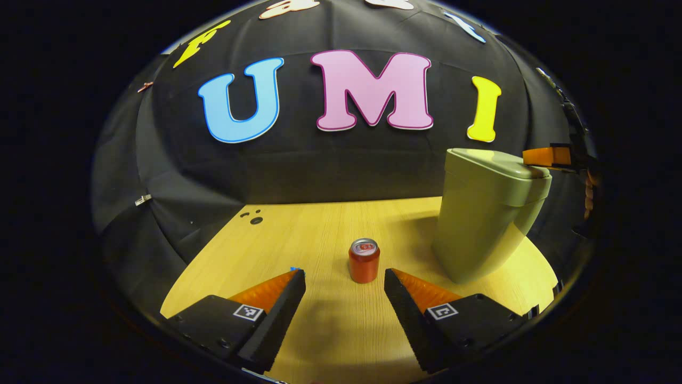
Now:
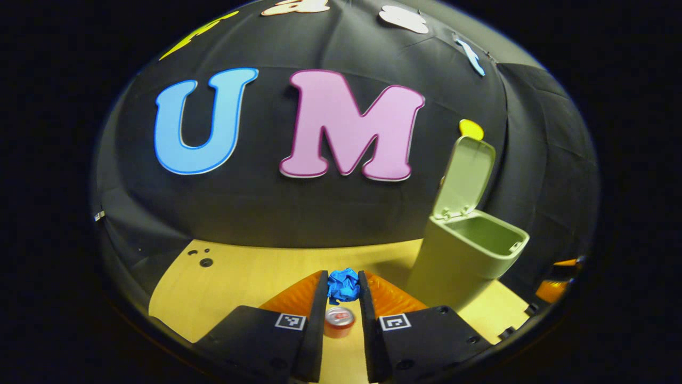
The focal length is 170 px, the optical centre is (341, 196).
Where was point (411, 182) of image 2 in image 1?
[435, 131]
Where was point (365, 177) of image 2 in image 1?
[391, 127]
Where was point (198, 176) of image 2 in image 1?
[250, 141]
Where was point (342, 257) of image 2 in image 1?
[381, 207]
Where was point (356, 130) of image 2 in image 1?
[374, 90]
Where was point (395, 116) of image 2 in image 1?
[406, 76]
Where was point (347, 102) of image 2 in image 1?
[362, 70]
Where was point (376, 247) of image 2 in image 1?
[414, 199]
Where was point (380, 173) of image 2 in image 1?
[404, 122]
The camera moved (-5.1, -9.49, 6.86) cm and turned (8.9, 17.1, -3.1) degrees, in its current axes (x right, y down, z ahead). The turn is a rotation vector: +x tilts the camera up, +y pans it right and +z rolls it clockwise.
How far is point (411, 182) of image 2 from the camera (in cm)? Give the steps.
Match in image 1: (435, 131)
Lens distortion: too large to triangulate
Estimated depth ~ 49.6 cm
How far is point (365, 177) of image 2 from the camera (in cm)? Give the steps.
Match in image 1: (391, 127)
Lens distortion: too large to triangulate
Estimated depth ~ 46.0 cm
